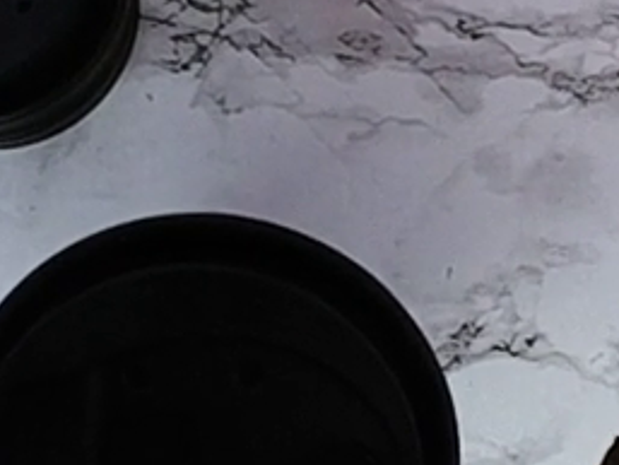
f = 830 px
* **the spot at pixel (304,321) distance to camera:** 13.0 cm
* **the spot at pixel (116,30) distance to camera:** 23.3 cm
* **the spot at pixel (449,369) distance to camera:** 25.1 cm
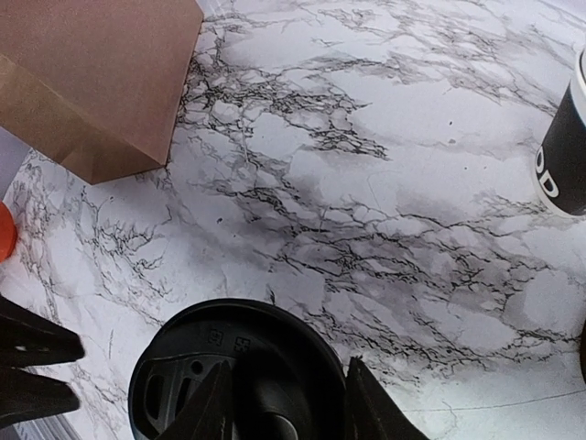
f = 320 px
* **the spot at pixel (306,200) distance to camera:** 24.2 cm
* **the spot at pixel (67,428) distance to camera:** 23.2 cm
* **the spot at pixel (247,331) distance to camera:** 9.9 cm
